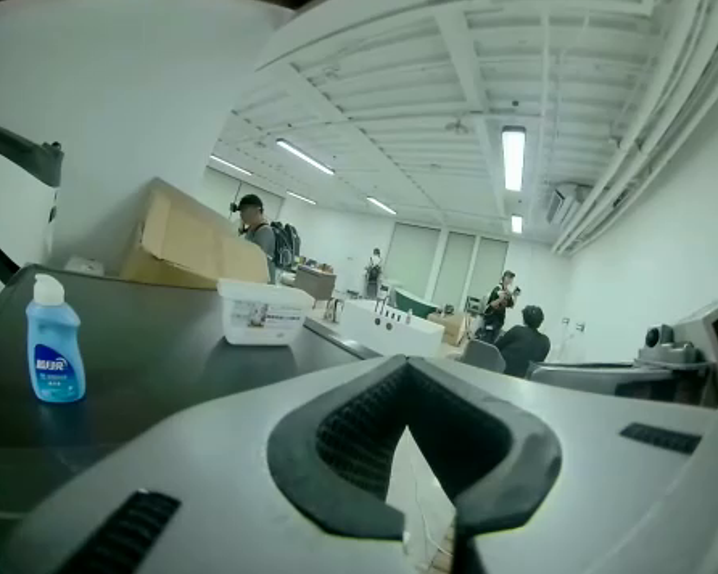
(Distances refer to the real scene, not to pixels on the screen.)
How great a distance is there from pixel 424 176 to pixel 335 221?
88.46 inches

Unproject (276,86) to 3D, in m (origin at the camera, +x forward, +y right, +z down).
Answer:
(2.202, -1.063, -2.254)

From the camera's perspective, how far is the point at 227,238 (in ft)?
3.241

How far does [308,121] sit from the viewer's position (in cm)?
288.7

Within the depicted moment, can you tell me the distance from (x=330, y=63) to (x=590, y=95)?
219.8 centimetres

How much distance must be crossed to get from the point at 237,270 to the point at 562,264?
4871 millimetres

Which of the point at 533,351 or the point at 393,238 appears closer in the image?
the point at 533,351

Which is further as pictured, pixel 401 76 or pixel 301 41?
pixel 401 76

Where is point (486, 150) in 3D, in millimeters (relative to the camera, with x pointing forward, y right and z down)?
(1937, 1254, -1342)

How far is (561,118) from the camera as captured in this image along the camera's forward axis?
4.147 feet

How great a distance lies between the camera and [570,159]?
171.1cm

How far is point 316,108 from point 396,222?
9.294 ft

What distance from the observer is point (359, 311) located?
3.655m

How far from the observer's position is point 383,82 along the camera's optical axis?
67.84 inches

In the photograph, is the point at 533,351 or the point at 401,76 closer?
the point at 401,76

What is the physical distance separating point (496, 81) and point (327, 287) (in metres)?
4.531

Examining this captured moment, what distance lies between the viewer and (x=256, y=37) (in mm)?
1040

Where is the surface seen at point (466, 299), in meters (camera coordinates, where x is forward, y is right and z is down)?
(4.271, 1.973, 0.287)

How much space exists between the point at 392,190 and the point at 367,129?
1716 millimetres

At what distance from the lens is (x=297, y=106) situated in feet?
8.443

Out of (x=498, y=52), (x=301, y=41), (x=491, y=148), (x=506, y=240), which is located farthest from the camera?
(x=506, y=240)

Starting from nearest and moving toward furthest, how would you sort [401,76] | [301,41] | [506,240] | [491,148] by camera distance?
[301,41], [401,76], [491,148], [506,240]

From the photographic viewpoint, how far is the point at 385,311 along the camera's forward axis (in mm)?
3505
